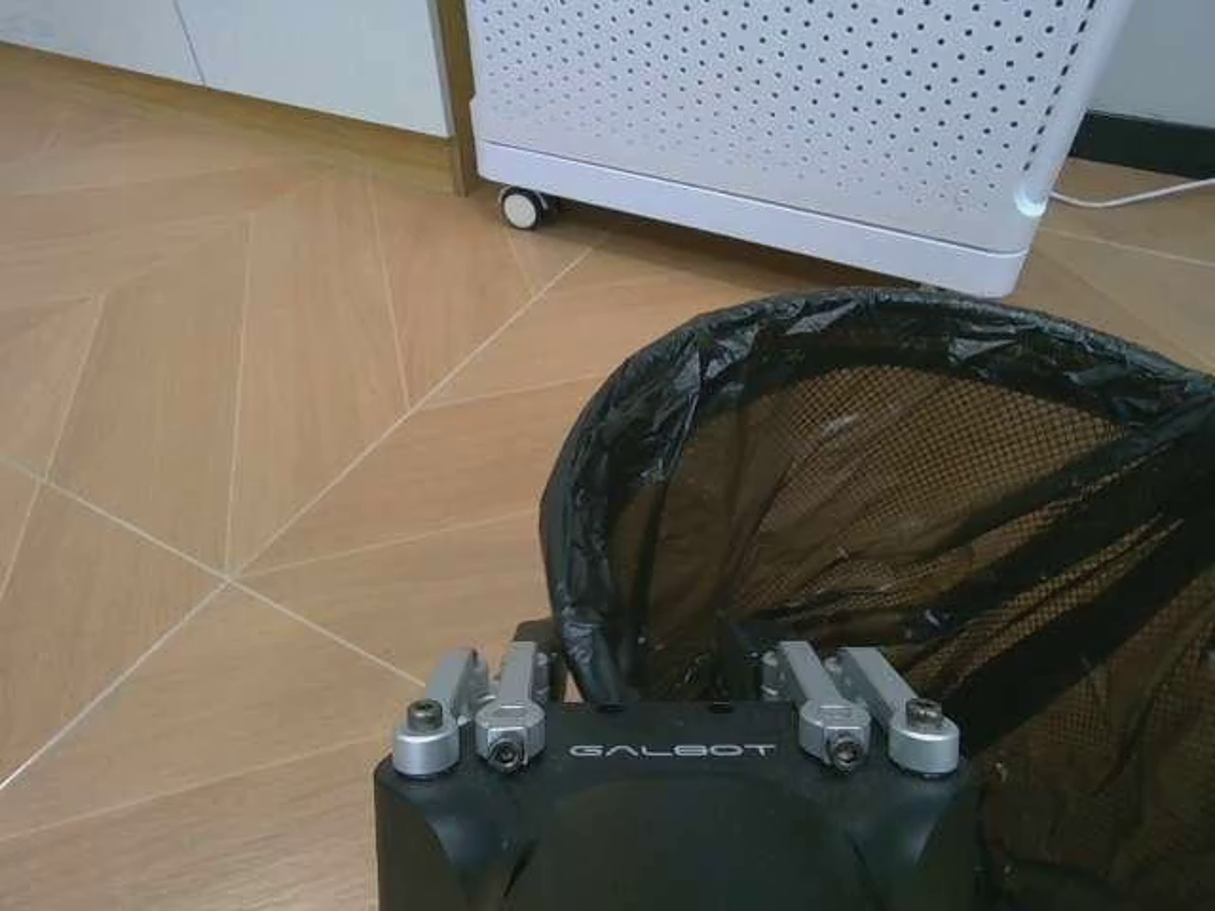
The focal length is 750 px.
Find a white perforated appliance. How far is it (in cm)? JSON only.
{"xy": [876, 133], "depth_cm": 60.7}
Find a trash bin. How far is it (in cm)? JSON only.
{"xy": [942, 545], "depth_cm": 26.5}
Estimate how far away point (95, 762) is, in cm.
41.5
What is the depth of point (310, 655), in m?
0.463
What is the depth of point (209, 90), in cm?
104.8
